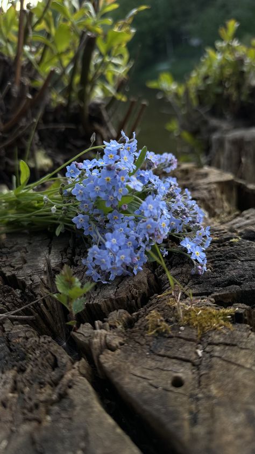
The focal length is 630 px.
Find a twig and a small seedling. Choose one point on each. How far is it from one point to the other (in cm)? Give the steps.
Twig: pixel (85, 76), depth ≈ 49.5 cm
Small seedling: pixel (71, 292), depth ≈ 28.6 cm
Difference in the image plane ≈ 14.8 cm
Depth difference = 49.5 - 28.6 = 20.9 cm
Straight-line distance = sqrt(difference in the image plane^2 + depth difference^2) = sqrt(14.8^2 + 20.9^2) = 25.6 cm
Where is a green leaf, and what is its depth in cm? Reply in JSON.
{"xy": [63, 36], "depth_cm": 47.1}
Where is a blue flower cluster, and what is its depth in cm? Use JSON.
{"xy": [133, 210], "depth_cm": 32.1}
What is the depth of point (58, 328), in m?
0.312
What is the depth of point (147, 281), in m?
0.320
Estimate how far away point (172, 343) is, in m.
0.285
